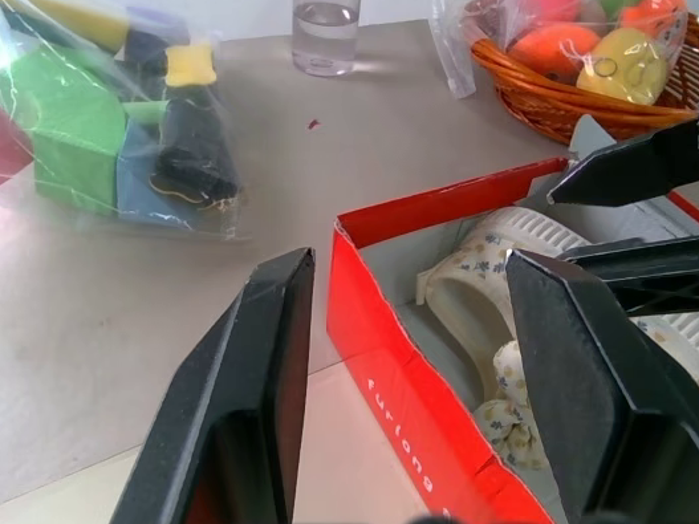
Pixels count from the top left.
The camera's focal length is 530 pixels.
In the actual world, the spot at (326, 147) is how far from the spot at (480, 114)?
Answer: About 15.5 cm
Between the spot at (480, 114) and the spot at (127, 366), which is at greater depth?
Answer: The spot at (480, 114)
Report the depth value at the spot at (77, 325).
Answer: About 28.6 cm
What's the z-distance of the spot at (589, 124) from the camera?
Answer: About 28.3 cm
